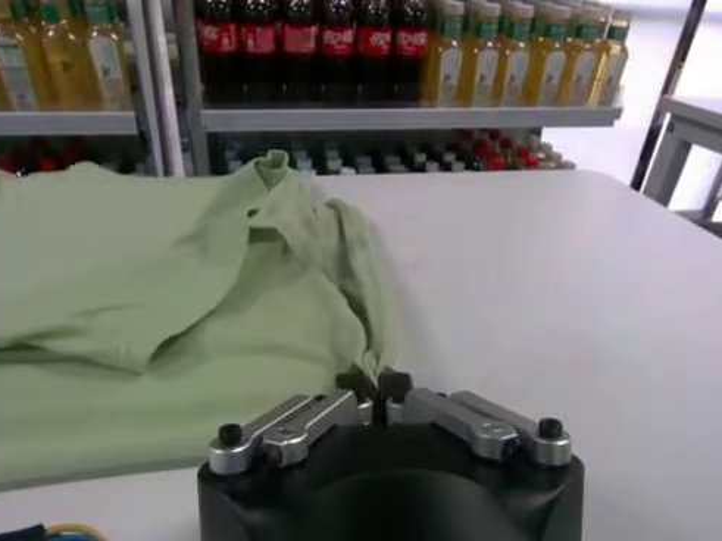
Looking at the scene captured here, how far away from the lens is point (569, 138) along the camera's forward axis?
5.700 feet

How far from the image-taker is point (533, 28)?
100.5 centimetres

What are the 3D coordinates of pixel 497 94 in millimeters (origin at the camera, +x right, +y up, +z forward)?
(296, 380, 1040)

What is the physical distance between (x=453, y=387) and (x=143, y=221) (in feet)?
0.86

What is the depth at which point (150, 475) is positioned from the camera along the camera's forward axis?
20.2 centimetres

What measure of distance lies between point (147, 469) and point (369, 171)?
0.98 meters

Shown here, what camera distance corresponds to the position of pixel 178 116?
852mm

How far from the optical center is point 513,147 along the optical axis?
4.099 feet

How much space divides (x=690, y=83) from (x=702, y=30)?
194 millimetres

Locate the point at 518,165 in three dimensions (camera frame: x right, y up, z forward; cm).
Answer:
(38.0, 25.3, 116.0)

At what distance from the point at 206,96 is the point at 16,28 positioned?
31.7 centimetres

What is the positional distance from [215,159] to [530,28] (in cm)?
74.4

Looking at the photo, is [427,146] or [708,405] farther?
[427,146]

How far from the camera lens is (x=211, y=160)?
109.8cm

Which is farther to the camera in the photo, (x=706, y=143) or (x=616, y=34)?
(x=616, y=34)

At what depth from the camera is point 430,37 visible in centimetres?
97.3

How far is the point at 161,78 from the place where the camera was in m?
0.78

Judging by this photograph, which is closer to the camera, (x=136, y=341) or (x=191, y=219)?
(x=136, y=341)

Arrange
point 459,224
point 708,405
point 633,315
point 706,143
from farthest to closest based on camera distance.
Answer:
point 706,143
point 459,224
point 633,315
point 708,405

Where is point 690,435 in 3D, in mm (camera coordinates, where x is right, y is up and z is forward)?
(154, -77, 222)

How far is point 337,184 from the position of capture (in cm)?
45.9

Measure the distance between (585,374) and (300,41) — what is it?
852 mm

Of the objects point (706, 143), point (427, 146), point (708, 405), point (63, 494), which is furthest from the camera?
point (427, 146)
